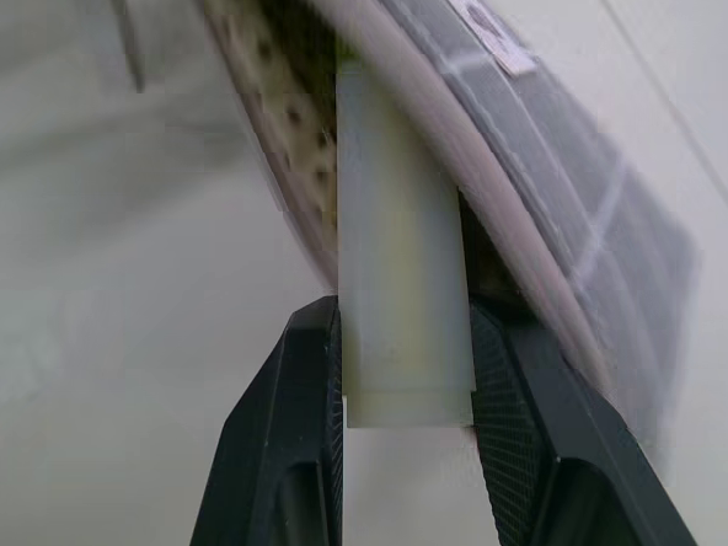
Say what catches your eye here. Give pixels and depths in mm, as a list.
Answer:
- highlighter (401,295): 84 mm

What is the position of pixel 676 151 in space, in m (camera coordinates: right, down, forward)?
(0.138, -0.054, 0.214)

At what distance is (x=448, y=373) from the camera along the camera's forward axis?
0.269 ft

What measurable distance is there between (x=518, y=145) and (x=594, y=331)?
0.097ft

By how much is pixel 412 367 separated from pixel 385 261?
1.9 centimetres

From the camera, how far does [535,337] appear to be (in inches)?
2.86

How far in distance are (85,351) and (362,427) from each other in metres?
0.078

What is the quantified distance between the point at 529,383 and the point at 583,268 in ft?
0.067

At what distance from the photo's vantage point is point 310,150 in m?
0.100

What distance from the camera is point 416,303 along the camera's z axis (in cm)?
8.4

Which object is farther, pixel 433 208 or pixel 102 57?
pixel 102 57

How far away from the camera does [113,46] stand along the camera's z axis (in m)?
0.140

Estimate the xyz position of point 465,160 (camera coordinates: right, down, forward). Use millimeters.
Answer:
(15, -16, 71)

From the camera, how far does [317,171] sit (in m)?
0.099

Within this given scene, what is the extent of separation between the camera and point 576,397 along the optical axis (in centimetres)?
6.5

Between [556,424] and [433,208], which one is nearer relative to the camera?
[556,424]

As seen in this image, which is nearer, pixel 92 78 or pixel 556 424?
pixel 556 424

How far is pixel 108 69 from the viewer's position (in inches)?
5.46
